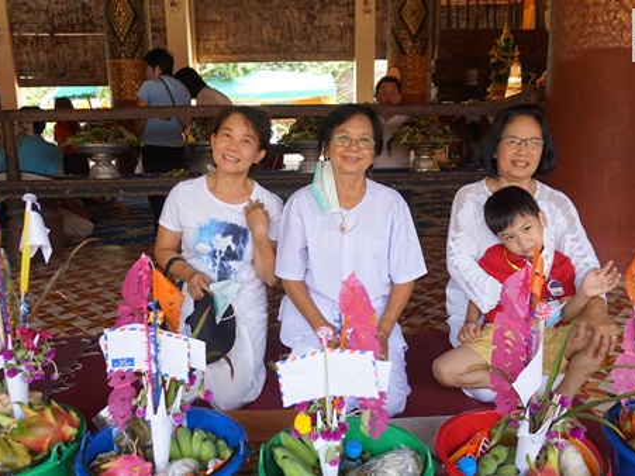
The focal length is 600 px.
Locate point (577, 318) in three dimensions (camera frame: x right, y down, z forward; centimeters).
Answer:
(80, 25, 184)

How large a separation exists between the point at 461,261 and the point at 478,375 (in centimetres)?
40

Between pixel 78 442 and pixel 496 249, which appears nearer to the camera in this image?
pixel 78 442

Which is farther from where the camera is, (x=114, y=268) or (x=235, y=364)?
(x=114, y=268)

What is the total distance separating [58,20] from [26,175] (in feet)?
22.6

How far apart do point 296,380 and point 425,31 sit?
823cm

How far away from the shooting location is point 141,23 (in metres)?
8.32

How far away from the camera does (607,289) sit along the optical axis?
1.71 metres

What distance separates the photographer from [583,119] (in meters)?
3.78

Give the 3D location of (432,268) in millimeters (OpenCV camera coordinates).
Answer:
(850, 223, 4419)

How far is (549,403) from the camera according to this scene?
3.95 feet

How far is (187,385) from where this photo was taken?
1.27m

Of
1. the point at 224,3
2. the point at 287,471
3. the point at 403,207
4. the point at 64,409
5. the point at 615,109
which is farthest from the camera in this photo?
the point at 224,3

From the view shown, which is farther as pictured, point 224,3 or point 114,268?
point 224,3

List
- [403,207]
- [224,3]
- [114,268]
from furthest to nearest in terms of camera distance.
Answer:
[224,3], [114,268], [403,207]

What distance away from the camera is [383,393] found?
1.23 metres

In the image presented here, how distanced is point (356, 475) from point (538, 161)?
1.34m

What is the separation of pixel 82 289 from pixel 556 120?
3.32 meters

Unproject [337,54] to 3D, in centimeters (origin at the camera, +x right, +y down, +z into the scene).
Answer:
(35, -325, 1065)

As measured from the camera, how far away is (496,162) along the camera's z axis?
7.22 feet

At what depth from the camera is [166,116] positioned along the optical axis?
422 cm

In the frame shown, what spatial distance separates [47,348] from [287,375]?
2.06 feet

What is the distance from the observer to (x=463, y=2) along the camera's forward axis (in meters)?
9.61
